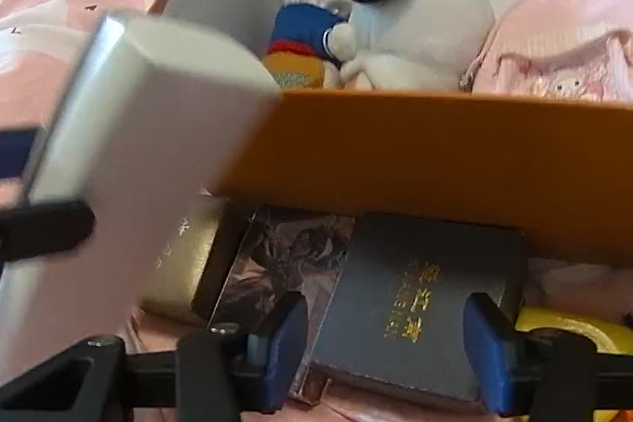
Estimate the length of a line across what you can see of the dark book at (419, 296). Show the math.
Physical size ~ 7.2 cm
Endpoints: (402, 398), (433, 220)
Size in pixels = sqrt((433 - 402)**2 + (398 - 220)**2) = 181 px
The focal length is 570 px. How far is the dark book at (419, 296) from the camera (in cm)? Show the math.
Distance from the camera = focal length * physical size / size in pixels = 570 * 7.2 / 181 = 22.7 cm
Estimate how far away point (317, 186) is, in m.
0.23
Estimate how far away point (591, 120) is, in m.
0.15
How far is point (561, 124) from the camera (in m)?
0.15
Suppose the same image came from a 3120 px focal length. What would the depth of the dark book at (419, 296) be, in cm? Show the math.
Distance from the camera = focal length * physical size / size in pixels = 3120 * 7.2 / 181 = 124.1 cm
